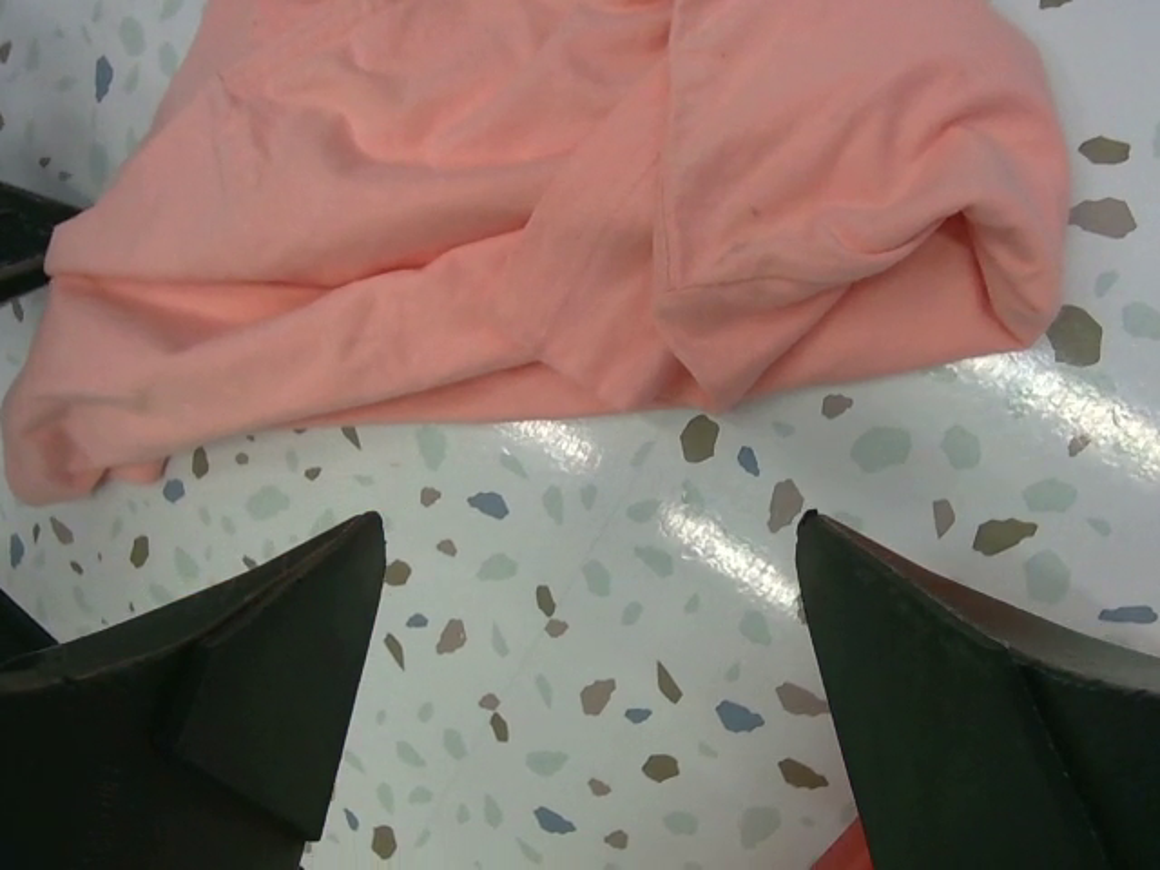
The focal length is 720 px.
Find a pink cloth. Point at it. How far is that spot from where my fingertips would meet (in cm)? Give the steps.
Where the fingertips would meet: pixel (587, 532), depth: about 14.9 cm
Pink cloth: pixel (392, 209), depth: about 26.0 cm
Ahead = object depth - fingertip depth = 26.0 - 14.9 = 11.1 cm
Right of the fingertips: about -7.3 cm
Down from the fingertips: about -10.5 cm
Total distance = sqrt(ahead^2 + right^2 + down^2) = sqrt(11.1^2 + (-7.3)^2 + (-10.5)^2) = 16.9 cm
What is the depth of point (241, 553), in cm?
36.2
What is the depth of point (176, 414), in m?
0.299
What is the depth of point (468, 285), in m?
0.270
